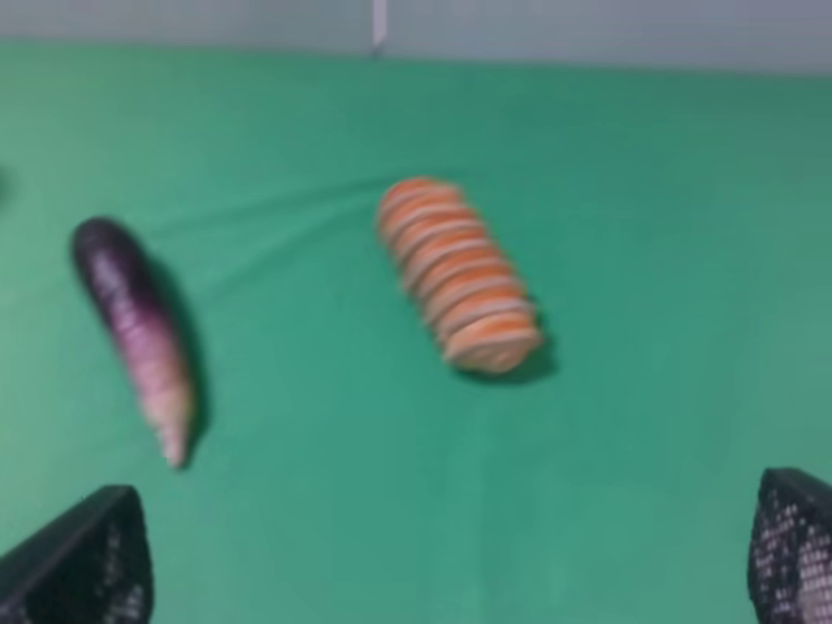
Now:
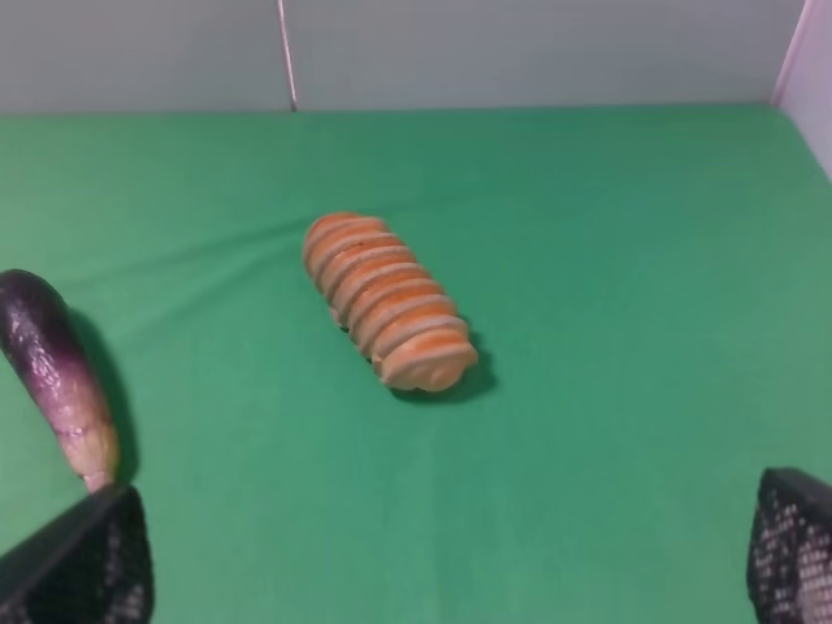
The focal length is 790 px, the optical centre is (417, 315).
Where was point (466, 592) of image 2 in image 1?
[512, 575]
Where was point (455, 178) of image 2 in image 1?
[535, 142]
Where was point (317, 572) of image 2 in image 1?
[373, 541]
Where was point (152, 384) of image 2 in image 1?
[226, 339]
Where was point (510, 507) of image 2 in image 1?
[562, 496]
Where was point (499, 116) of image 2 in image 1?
[587, 74]
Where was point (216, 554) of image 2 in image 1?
[279, 514]
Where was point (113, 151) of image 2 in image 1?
[195, 90]
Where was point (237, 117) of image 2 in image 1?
[318, 60]
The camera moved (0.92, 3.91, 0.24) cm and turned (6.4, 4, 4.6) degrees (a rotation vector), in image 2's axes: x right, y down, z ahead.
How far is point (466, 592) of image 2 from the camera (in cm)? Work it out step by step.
In image 1: (512, 575)
Lens distortion: small
With the camera's turn undone = (512, 575) rotated by (-6.4, -4, -4.6) degrees = (484, 668)
Shift in y = 668 − 592 = 76 px
Pixels from centre = 668 − 315 = 353 px
Depth = (focal length × move down − pixels from centre × move ahead) ÷ shift = (790 × 3.91 − 353 × 0.24) ÷ 76 = (3088.9 − 84.72) ÷ 76 = 3004.18 ÷ 76 = 39.5 cm
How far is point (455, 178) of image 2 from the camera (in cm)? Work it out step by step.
In image 1: (535, 142)
Lens distortion: small
With the camera's turn undone = (535, 142) rotated by (-6.4, -4, -4.6) degrees = (467, 227)
Shift in y = 227 − 178 = 49 px
Pixels from centre = 227 − 315 = -88 px
Depth = (focal length × move down − pixels from centre × move ahead) ÷ shift = (790 × 3.91 − (-88) × 0.24) ÷ 49 = (3088.9 − (-21.12)) ÷ 49 = 3110.02 ÷ 49 = 63.5 cm
